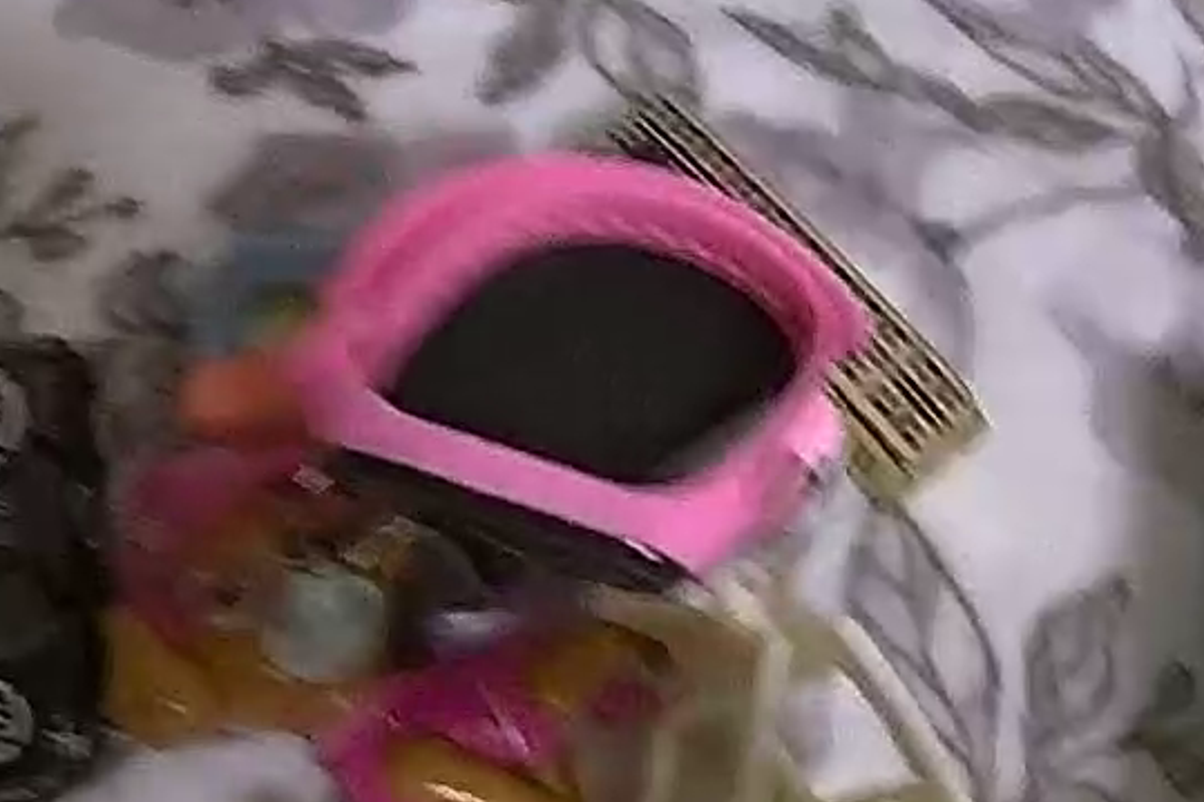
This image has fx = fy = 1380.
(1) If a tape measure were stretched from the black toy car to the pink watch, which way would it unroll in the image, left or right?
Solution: right
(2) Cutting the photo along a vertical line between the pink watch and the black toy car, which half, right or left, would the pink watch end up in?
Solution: right
